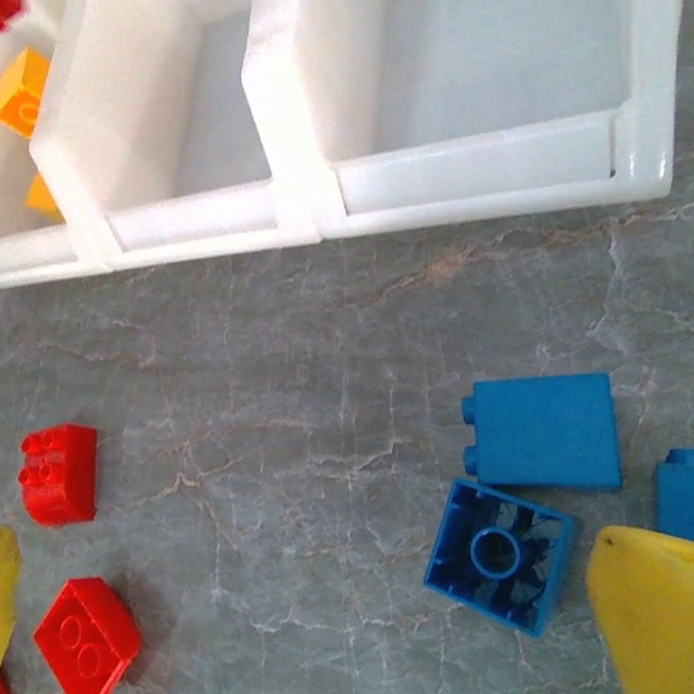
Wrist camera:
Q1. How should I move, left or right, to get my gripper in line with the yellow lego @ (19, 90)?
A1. left

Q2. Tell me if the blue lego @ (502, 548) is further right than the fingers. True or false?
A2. True.

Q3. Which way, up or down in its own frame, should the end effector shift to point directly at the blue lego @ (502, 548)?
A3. down

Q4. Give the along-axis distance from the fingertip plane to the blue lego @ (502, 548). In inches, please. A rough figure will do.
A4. 2

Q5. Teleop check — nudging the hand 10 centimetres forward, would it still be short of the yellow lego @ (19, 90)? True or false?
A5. True.

